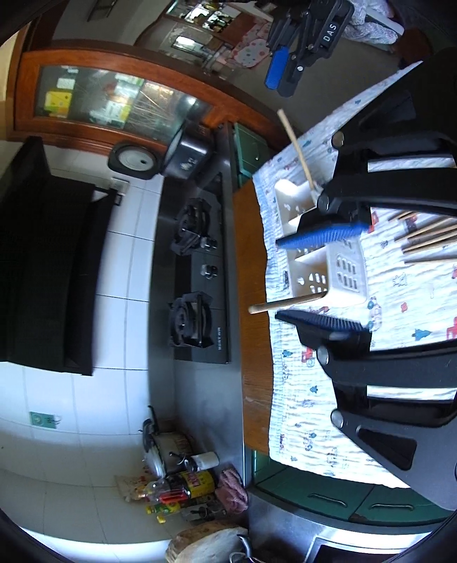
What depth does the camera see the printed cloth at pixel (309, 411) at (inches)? It's roughly 13.6 inches from the lens.
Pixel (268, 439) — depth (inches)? 16.0 inches, roughly.
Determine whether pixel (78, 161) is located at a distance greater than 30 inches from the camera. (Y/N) Y.
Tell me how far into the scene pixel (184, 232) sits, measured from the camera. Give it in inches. Roughly 36.7 inches.
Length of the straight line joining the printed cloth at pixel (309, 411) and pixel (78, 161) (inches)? My estimate is 59.8 inches.
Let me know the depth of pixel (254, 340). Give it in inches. Pixel (254, 340) sits about 20.4 inches away.
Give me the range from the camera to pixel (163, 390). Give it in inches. Somewhere near 34.6 inches.
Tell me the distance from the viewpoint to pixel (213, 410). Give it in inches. Close to 24.8 inches.
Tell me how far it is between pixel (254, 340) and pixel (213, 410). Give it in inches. Approximately 12.9 inches.
